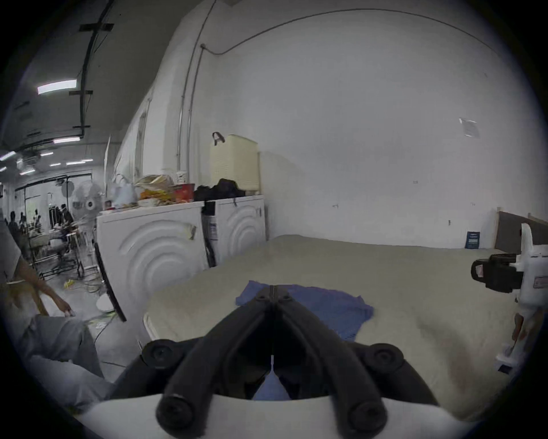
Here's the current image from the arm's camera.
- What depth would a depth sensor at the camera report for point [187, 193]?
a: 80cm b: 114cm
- a: 80cm
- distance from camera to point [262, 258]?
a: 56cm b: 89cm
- b: 89cm
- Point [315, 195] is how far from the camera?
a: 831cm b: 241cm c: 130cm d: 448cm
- c: 130cm
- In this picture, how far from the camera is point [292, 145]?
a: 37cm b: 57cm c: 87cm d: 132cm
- d: 132cm
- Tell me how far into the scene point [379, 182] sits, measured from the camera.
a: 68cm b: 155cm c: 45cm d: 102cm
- d: 102cm
